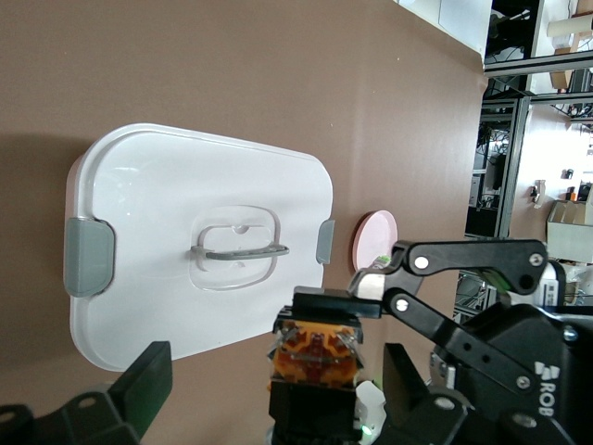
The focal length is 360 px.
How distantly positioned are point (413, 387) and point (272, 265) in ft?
1.152

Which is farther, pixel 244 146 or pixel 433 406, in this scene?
pixel 244 146

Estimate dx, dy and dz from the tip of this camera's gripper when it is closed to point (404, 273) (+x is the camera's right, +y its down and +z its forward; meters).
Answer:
(0.066, -0.038, 0.025)

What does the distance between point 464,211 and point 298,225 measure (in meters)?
1.092

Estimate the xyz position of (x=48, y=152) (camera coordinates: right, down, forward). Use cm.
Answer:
(-27.5, -8.1, 39.0)

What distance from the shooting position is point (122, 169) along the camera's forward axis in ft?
1.000

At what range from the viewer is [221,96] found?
53.3 centimetres

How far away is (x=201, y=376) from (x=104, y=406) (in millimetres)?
541

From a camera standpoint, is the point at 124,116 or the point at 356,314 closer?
the point at 356,314

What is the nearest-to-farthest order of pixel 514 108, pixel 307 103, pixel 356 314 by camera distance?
pixel 356 314
pixel 307 103
pixel 514 108

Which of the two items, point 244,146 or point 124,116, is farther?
point 124,116

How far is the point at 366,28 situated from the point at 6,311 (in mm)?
777

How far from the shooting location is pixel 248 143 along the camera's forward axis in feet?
1.314

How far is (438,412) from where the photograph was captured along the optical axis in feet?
0.331

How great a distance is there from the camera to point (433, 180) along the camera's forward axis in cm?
111.4

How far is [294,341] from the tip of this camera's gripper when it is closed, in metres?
0.017

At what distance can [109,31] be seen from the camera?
413 mm

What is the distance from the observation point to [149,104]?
0.460m

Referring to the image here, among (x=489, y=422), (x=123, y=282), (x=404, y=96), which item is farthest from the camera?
(x=404, y=96)

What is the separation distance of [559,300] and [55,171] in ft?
1.551

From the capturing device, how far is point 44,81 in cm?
37.7

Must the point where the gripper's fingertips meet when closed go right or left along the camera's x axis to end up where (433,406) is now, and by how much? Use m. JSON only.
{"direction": "right", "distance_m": 0.049}

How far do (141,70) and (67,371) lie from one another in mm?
386

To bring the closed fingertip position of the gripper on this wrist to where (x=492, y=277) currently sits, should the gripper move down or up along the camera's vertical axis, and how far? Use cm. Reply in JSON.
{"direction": "up", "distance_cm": 3.4}

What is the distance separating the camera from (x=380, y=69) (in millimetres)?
813

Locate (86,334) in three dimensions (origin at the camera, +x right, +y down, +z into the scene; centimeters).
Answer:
(-18.3, 9.3, 30.6)

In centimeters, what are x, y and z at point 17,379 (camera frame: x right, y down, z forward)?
(-32.2, 17.4, 40.6)
